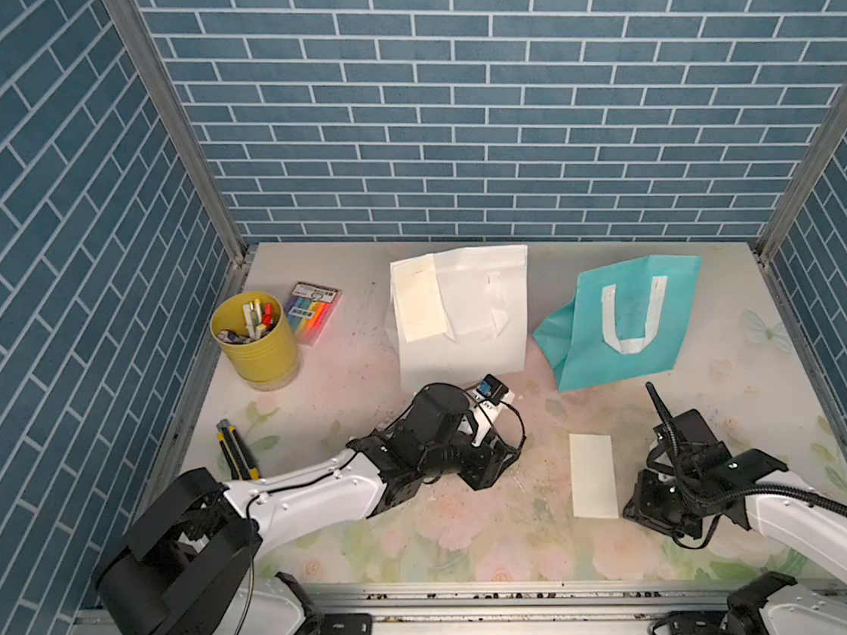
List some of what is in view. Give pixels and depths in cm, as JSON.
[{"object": "colourful sticky notes pack", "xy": [309, 308], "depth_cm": 111.0}]
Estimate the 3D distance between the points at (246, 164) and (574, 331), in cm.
72.4
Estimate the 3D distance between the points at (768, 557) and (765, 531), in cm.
30.6
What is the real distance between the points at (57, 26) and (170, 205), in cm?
33.4
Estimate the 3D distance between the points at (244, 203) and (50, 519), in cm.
66.6
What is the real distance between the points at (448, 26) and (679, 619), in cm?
94.9
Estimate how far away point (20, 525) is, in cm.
67.8
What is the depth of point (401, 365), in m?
0.936
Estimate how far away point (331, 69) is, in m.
0.950
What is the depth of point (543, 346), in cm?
104.0
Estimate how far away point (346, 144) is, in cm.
107.0
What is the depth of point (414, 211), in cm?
119.9
